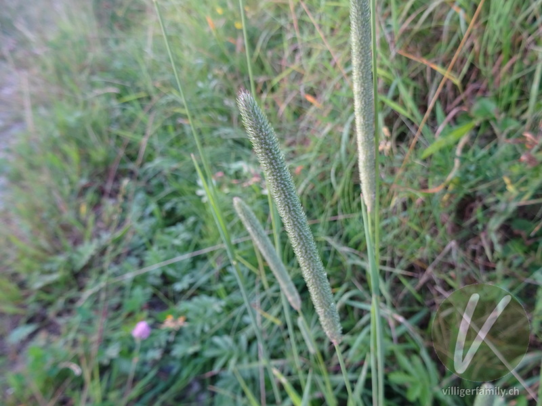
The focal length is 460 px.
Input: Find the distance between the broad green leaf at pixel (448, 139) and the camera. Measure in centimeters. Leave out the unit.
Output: 36.0
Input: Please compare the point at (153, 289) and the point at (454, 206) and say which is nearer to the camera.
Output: point at (454, 206)
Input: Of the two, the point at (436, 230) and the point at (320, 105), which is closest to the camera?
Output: point at (436, 230)
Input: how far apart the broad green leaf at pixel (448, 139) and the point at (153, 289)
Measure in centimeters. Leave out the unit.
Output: 32.3
